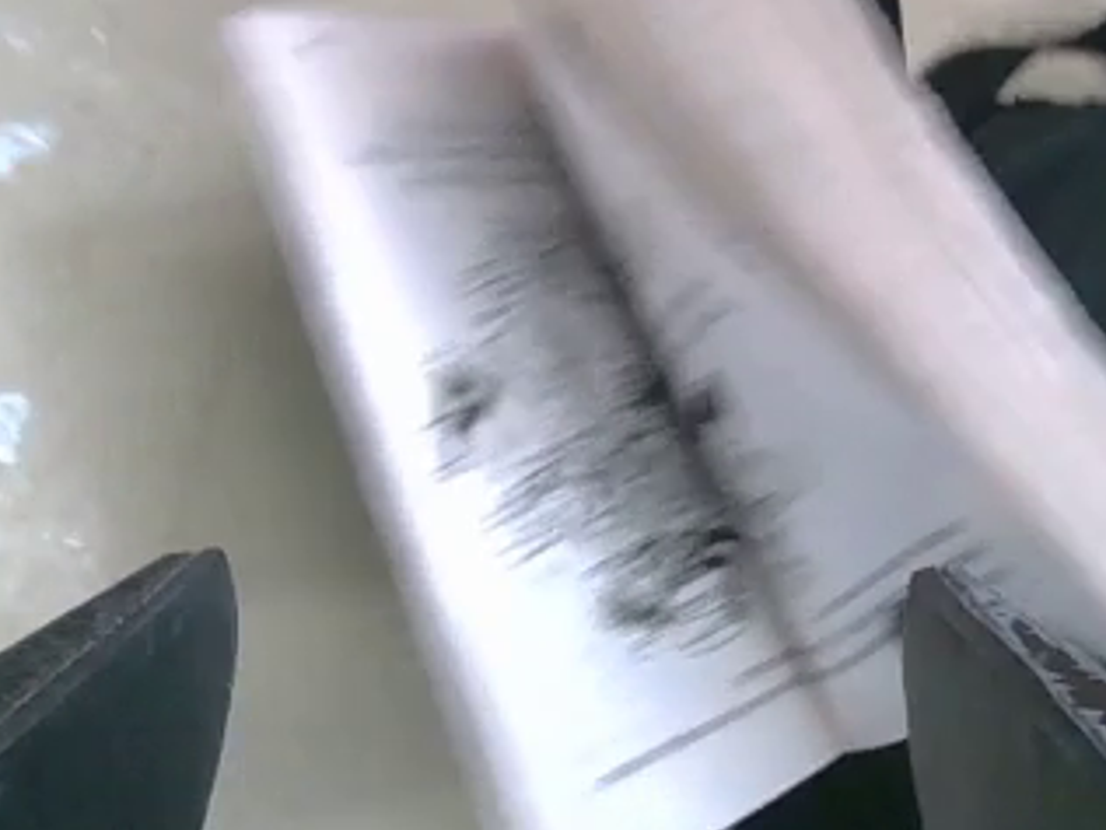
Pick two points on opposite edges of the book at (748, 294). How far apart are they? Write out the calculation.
True size ~ 13.5 cm
Edge pixels: (354, 458), (994, 193)
Size in the image = sqrt((994 - 354)**2 + (458 - 193)**2) = 693 px
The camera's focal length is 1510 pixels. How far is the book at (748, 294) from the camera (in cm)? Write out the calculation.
Distance = focal length * true size / size in the image = 1510 * 13.5 / 693 = 29.4 cm
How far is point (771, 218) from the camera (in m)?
0.283
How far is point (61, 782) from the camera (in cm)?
9.9
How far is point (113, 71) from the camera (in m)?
0.399
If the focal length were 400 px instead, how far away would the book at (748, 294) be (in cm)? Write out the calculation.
Distance = focal length * true size / size in the image = 400 * 13.5 / 693 = 7.8 cm
